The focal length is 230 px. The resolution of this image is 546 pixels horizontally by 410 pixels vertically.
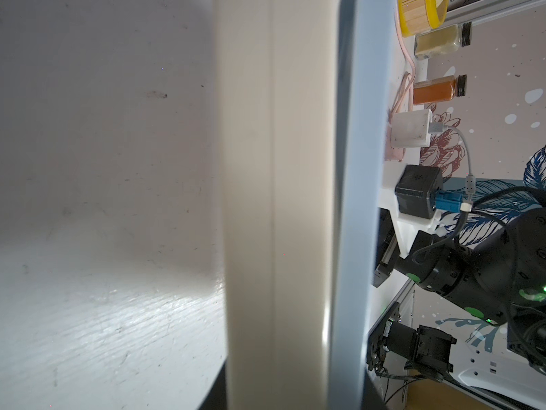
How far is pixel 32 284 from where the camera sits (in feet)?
0.400

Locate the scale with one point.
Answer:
(279, 212)

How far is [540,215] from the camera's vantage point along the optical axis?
0.167 m

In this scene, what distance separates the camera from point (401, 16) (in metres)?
0.418

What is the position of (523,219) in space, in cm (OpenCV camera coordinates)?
(19.6, 1.1, 16.8)

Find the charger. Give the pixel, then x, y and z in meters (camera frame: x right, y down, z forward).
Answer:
[411,134], at (0.232, -0.111, 0.368)

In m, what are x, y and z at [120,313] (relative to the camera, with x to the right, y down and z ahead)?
(-0.094, 0.063, 0.151)

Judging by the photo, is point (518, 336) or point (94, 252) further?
point (518, 336)

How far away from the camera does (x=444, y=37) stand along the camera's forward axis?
1.591 feet

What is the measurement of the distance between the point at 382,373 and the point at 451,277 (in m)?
0.454

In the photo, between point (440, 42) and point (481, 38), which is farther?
point (481, 38)

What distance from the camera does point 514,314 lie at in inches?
7.80

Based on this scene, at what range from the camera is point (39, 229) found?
0.121 metres

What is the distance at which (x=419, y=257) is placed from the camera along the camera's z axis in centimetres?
23.5

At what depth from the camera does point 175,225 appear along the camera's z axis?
169 mm

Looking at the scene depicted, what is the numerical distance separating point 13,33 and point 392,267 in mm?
307

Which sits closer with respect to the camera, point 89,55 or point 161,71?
point 89,55

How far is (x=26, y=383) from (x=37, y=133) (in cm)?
11.7

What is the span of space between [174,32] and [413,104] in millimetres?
600
